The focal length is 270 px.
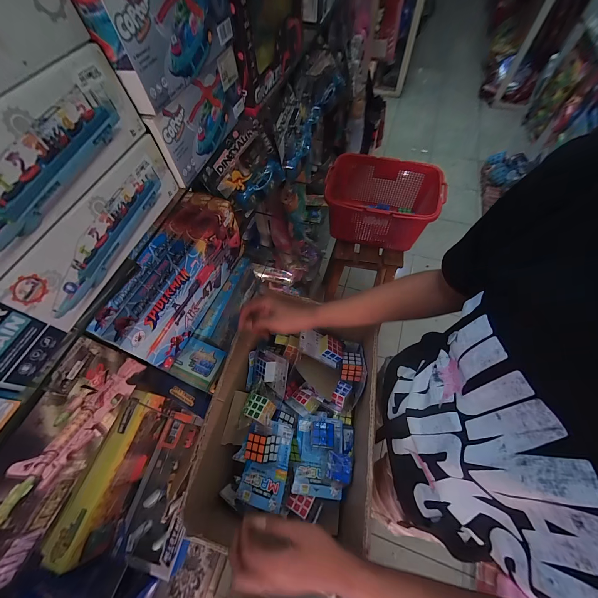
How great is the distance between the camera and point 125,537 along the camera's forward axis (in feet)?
2.271

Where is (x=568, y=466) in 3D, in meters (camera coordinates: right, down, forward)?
(0.209, 0.130, 0.208)

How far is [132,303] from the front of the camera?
53.9 cm

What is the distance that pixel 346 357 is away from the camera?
2.267ft

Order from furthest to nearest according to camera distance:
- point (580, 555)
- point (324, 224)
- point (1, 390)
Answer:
1. point (324, 224)
2. point (1, 390)
3. point (580, 555)

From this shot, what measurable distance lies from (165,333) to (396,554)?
126.0 centimetres

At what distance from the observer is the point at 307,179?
166.0 centimetres

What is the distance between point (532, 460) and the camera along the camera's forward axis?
0.232m

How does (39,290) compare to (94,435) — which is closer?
(39,290)

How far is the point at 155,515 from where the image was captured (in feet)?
2.393

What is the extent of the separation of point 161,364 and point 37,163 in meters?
0.509

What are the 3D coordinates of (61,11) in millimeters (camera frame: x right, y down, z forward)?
(-199, -240, 223)

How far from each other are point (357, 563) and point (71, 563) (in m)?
0.625

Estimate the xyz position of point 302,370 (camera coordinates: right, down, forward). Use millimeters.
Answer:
(9, 171, 639)

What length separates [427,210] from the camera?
3.336 feet

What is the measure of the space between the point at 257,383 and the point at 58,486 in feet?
1.376

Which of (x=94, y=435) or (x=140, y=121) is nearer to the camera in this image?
(x=140, y=121)

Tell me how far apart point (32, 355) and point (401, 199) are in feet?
3.976

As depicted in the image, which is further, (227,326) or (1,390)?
(227,326)

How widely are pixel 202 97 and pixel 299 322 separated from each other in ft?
1.230

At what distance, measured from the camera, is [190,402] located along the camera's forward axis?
76.5 centimetres

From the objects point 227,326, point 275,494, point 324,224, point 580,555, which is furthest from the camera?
point 324,224

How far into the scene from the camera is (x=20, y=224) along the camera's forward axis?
0.225 metres
